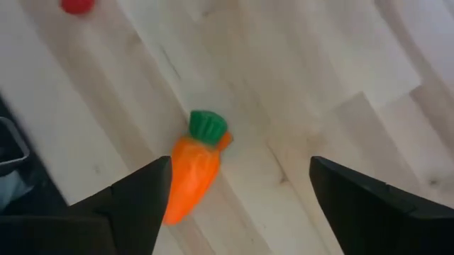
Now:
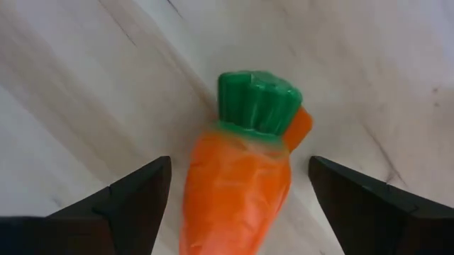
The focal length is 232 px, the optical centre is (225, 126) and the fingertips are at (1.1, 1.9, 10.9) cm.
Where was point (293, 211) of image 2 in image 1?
[224, 189]
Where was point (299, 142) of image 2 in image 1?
[225, 147]
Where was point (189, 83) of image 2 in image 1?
[178, 111]
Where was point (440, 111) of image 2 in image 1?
[310, 145]
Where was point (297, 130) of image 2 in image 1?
[224, 141]
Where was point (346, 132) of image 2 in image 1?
[258, 148]
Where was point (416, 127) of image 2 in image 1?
[297, 152]
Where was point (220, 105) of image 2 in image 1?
[189, 123]
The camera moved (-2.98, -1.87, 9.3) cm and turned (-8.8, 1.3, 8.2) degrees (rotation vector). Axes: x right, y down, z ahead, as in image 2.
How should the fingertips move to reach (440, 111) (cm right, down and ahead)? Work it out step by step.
In image 1: (310, 145)
Lens distortion: small
With the camera's turn undone = (310, 145) rotated by (8.8, -1.3, -8.2) degrees = (304, 98)
Disparity in x = 304 - 440 = -136 px
Pixels from centre = 304 - 225 = 79 px
Depth = (focal length * move right - pixels from centre * move ahead) / disparity = (232 * (-2.98) - 79 * 9.3) / (-136) = (-691.36 - 734.7) / (-136) = -1426.06 / (-136) = 10.5 cm
Right of the camera = (x - centre x) * depth / focal length = (440 - 225) * 10.5 / 232 = 9.7 cm
Down from the camera = (y - centre y) * depth / focal length = (111 - 126) * 10.5 / 232 = -0.7 cm
Offset = (right, down, depth) - fingertips = (9.7, -0.7, 10.5) - (1.1, 1.9, 10.9) = (8.6, -2.6, -0.4) cm
Between the fingers? no
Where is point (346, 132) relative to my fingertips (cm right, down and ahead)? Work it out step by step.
In image 1: (258, 148)
Lens distortion: small
With the camera's turn undone = (258, 148) rotated by (8.8, -1.3, -8.2) degrees = (253, 108)
Disparity in x = 253 - 346 = -93 px
Pixels from centre = 253 - 225 = 28 px
Depth = (focal length * move right - pixels from centre * move ahead) / disparity = (232 * (-2.98) - 28 * 9.3) / (-93) = (-691.36 - 260.4) / (-93) = -951.76 / (-93) = 10.2 cm
Right of the camera = (x - centre x) * depth / focal length = (346 - 225) * 10.2 / 232 = 5.3 cm
Down from the camera = (y - centre y) * depth / focal length = (132 - 126) * 10.2 / 232 = 0.3 cm
Offset = (right, down, depth) - fingertips = (5.3, 0.3, 10.2) - (1.1, 1.9, 10.9) = (4.2, -1.6, -0.7) cm
Between the fingers? maybe
